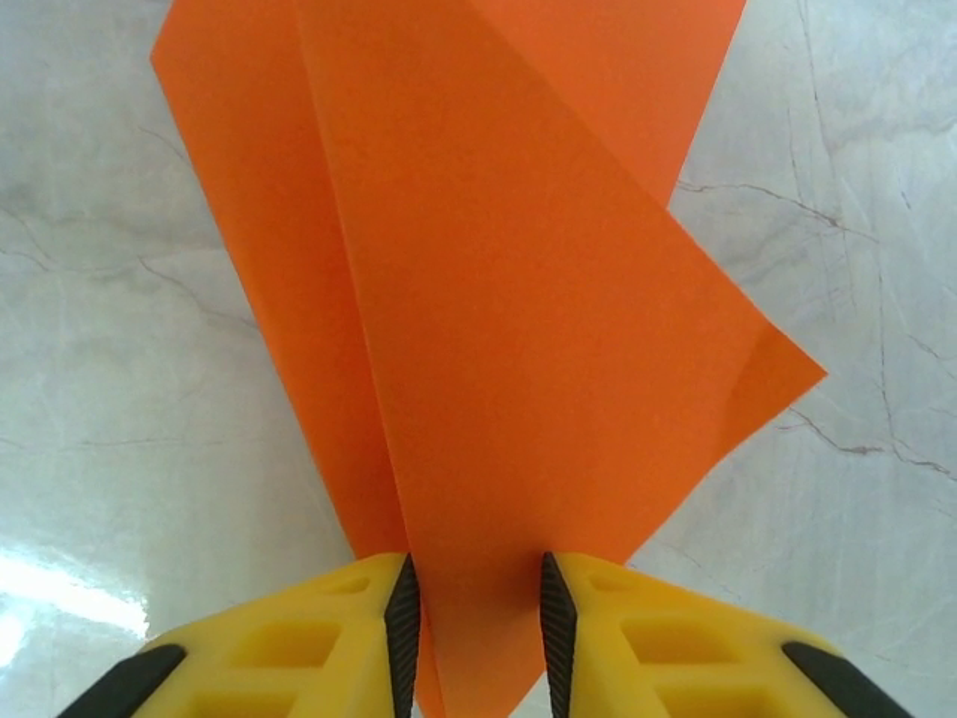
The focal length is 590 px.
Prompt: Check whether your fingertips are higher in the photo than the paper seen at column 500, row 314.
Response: no

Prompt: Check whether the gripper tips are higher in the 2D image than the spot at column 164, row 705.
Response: yes

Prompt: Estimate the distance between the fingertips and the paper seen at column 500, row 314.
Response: 42 mm

